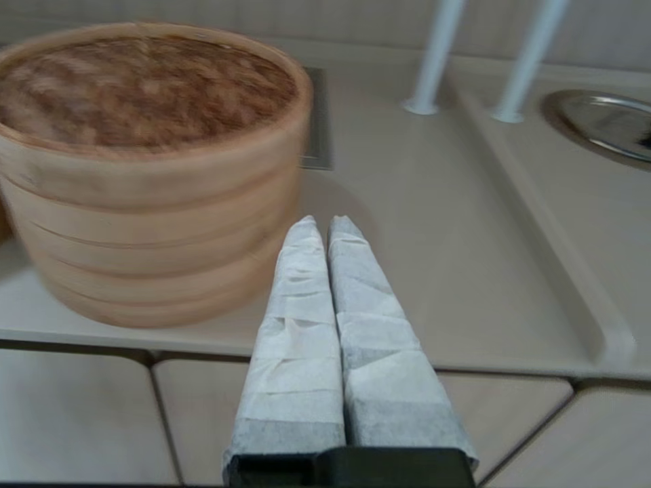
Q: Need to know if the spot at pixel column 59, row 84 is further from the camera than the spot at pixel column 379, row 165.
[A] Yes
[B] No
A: B
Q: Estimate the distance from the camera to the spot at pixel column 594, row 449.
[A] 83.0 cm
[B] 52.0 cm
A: B
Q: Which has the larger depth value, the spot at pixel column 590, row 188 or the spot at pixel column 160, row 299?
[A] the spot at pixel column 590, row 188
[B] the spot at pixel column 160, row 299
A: A
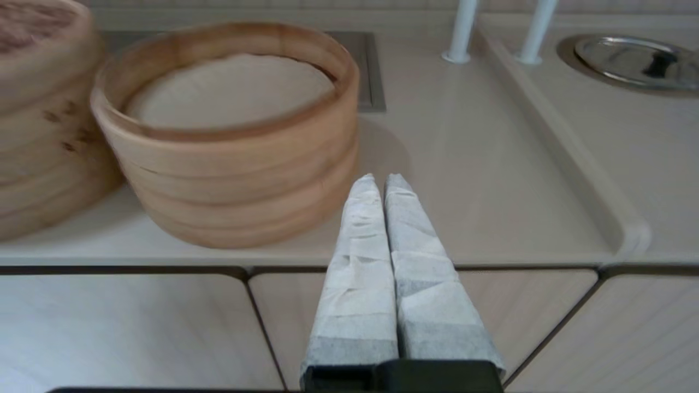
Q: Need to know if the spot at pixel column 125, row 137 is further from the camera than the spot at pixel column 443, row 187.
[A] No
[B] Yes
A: A
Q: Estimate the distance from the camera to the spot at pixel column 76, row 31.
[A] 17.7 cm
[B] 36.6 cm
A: B
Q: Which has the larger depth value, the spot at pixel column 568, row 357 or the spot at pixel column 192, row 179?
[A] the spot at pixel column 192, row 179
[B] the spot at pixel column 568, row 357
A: B
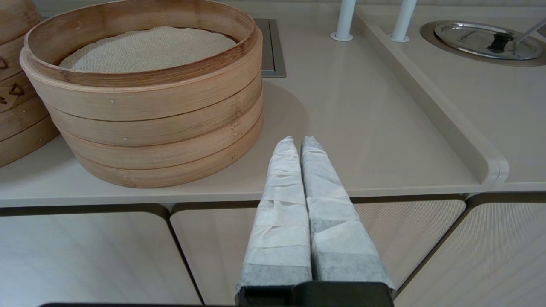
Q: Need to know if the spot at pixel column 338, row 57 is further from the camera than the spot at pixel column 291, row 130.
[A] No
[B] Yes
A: B
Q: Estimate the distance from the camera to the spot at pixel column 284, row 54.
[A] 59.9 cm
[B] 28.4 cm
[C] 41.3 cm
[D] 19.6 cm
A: A
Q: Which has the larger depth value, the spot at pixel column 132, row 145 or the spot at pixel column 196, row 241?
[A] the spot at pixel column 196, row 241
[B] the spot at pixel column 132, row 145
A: A
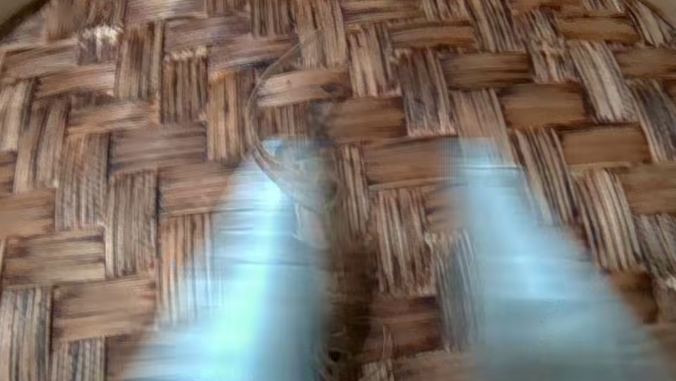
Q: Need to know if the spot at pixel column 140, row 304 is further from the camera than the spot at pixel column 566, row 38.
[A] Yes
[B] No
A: B
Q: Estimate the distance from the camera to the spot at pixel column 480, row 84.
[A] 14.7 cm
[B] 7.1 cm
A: A
